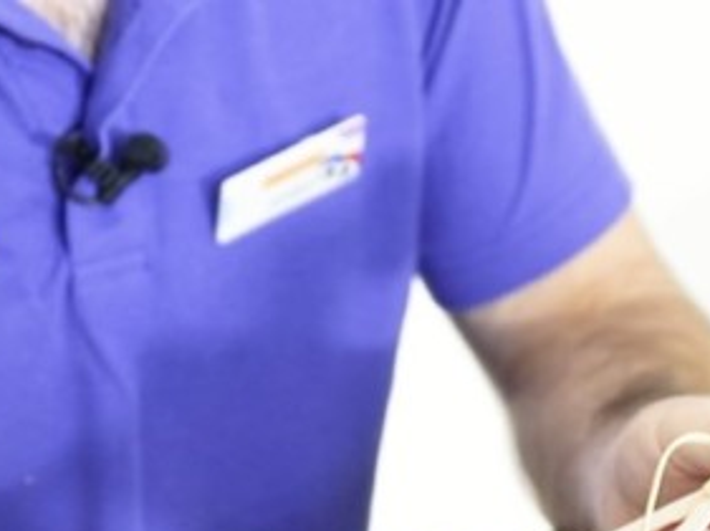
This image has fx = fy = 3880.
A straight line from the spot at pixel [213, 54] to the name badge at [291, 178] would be 6 centimeters long.
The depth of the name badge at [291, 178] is 154 centimeters.
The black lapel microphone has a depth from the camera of 145 centimeters.
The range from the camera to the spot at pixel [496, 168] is 161 centimeters.
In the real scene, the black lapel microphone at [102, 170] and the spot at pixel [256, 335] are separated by 13 centimeters, point to point.
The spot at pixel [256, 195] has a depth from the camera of 152 centimeters.
